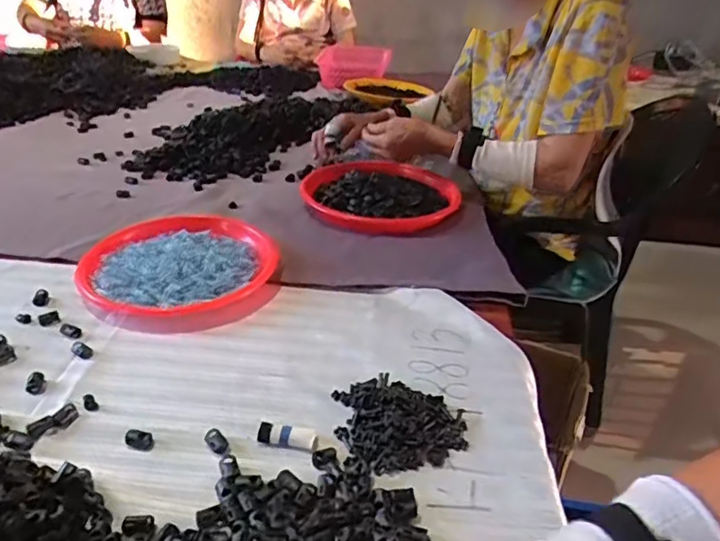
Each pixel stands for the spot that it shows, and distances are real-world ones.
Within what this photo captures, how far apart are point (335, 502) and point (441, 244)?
1.262ft

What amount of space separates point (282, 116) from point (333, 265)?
463 millimetres

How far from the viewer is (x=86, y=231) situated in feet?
2.45

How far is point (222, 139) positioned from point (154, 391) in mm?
563

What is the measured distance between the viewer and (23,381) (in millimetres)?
515

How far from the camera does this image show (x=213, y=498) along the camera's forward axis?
0.41m

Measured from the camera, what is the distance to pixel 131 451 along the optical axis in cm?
45.2

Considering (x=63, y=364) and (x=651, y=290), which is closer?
(x=63, y=364)

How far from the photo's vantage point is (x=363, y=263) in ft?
2.24

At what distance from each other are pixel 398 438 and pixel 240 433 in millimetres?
134

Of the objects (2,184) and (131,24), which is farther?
(131,24)

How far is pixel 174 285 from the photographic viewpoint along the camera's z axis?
626 millimetres

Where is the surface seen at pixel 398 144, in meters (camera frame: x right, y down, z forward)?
(0.056, -0.182, 0.805)

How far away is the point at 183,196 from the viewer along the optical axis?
2.817ft

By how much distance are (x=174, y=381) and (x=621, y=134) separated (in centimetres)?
60.8

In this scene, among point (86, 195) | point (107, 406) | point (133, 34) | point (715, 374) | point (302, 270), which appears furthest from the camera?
point (133, 34)

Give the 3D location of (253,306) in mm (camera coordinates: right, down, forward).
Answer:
(-121, 41, 636)

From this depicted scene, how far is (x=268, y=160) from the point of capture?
0.96 metres

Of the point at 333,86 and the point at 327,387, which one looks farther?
the point at 333,86

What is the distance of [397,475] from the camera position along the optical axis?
0.44 meters

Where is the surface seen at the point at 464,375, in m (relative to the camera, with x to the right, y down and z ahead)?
(0.101, 0.101, 0.536)

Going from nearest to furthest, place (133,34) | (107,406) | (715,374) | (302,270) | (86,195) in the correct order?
(107,406) → (302,270) → (86,195) → (715,374) → (133,34)

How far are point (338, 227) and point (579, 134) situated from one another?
32.9 centimetres
